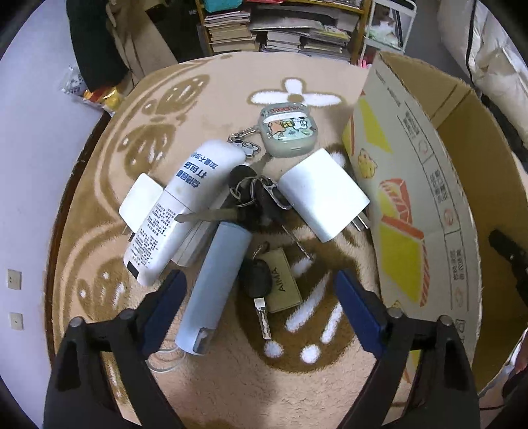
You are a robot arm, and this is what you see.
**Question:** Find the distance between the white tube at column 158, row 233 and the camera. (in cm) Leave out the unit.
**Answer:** 14.5

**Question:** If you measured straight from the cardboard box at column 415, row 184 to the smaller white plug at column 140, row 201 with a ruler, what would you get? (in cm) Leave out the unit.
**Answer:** 21.8

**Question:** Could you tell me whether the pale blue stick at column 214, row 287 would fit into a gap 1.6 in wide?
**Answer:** Yep.

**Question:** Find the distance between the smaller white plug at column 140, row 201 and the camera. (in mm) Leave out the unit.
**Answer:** 168

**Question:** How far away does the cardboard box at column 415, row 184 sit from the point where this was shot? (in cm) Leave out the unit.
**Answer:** 9.5

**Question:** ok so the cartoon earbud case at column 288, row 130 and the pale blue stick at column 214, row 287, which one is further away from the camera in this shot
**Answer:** cartoon earbud case

